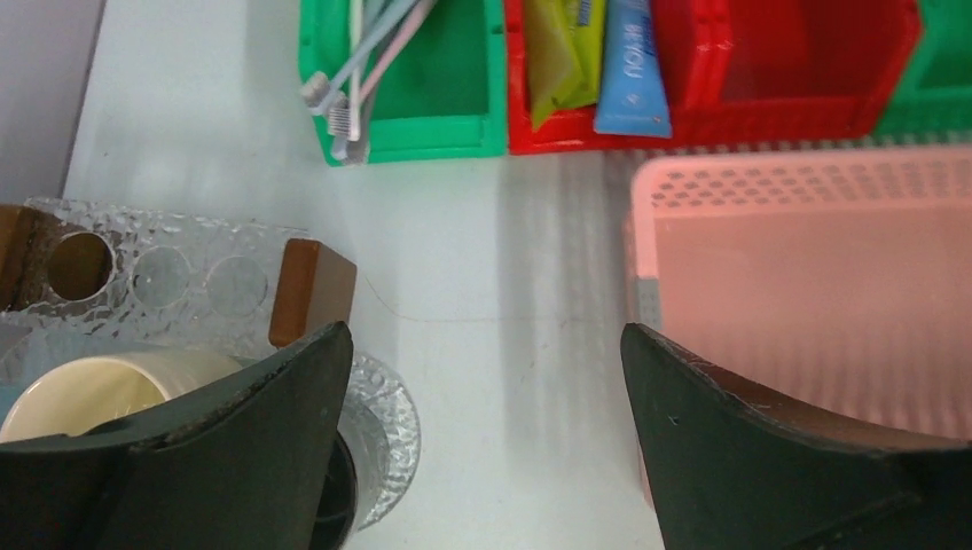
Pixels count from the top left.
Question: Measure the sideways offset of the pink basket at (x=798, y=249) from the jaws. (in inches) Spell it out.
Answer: Right by nine inches

